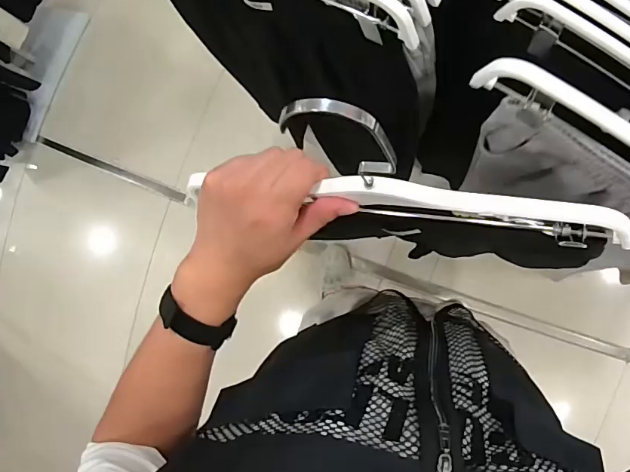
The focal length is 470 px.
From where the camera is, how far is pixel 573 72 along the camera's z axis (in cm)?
37.2

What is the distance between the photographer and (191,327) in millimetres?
354

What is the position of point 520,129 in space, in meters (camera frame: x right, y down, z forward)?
(0.174, -0.093, 0.363)

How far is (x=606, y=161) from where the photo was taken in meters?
0.316

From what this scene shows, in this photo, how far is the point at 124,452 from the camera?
1.098 feet

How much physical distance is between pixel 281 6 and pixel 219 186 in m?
0.234

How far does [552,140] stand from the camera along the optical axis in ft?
1.137

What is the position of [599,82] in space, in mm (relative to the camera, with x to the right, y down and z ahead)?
(265, -149, 363)

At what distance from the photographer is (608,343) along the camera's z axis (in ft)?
4.456

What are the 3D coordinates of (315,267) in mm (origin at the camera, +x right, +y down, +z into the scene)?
(1, 96, 1435)

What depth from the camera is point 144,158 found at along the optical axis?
5.283ft

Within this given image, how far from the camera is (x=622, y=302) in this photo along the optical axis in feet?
4.373

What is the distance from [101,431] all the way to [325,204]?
0.952 ft

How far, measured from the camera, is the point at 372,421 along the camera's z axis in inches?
11.49
